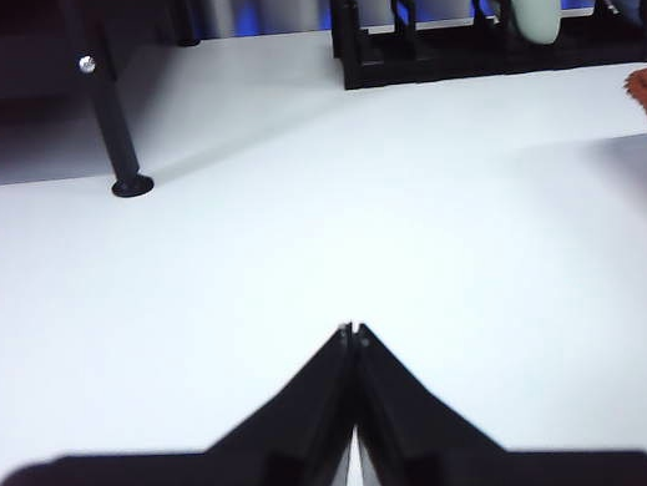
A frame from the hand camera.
Q: What's the z-distance of the surface at (546, 123) from the camera?
A: 45.9 cm.
Q: Determine whether the surface at (110, 424) is positioned farther from the camera than the surface at (3, 318). Return a boolean.
A: False
Q: Which object, the surface at (126, 424) or the surface at (398, 467), has more distance to the camera?
A: The surface at (126, 424).
Q: I'm wondering how far the surface at (110, 424) is from the surface at (398, 467).
A: 20.3 cm.
